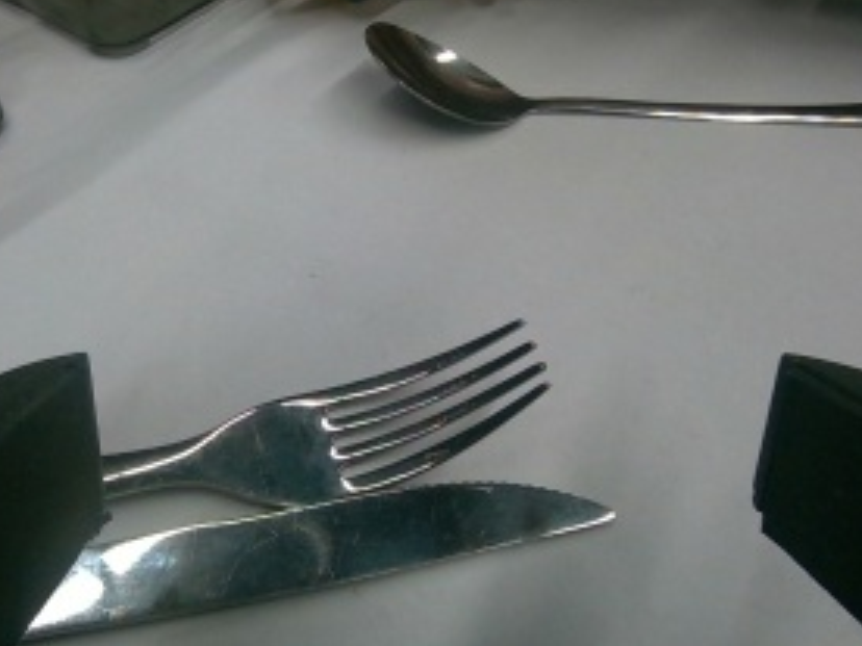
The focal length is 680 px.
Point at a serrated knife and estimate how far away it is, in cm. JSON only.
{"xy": [229, 563], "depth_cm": 11.9}
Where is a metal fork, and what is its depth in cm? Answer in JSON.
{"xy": [285, 457], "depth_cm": 13.2}
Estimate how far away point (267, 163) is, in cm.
18.4
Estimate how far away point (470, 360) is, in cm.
15.1
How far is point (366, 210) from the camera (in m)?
0.176
